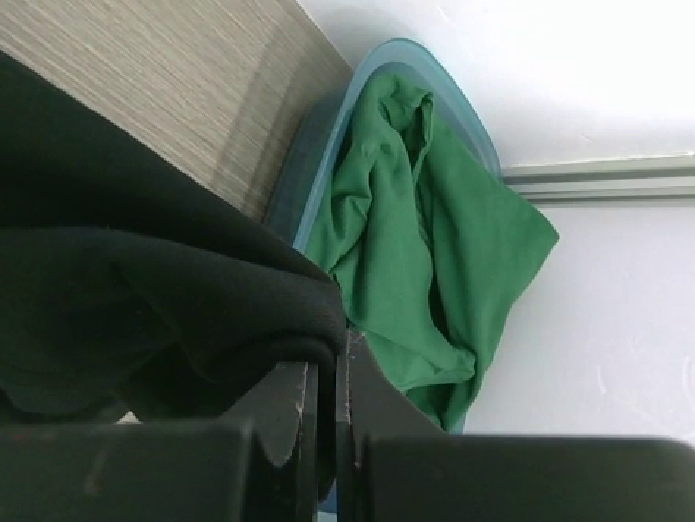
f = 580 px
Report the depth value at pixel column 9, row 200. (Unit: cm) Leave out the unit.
15.1
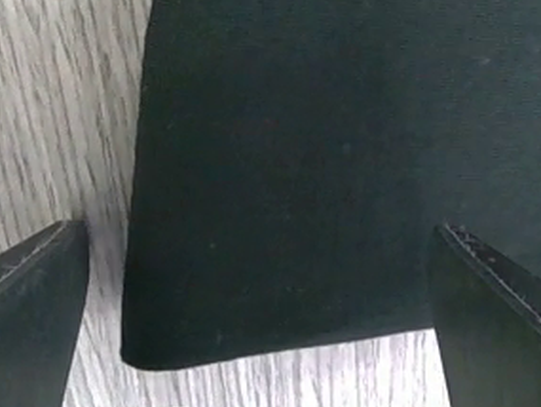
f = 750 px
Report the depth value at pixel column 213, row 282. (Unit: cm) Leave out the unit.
16.7
